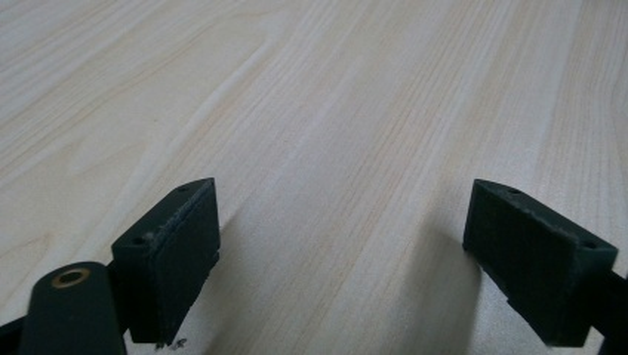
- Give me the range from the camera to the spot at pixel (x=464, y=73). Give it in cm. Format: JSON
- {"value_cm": 14}
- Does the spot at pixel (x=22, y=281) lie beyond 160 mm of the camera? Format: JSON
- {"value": false}
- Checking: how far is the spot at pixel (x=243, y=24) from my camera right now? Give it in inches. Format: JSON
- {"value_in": 6}
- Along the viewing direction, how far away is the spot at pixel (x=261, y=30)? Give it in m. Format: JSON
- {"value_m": 0.15}
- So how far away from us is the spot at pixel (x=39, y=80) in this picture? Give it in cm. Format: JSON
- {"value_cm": 14}
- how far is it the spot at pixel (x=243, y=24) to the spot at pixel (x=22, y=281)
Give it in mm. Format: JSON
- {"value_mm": 131}
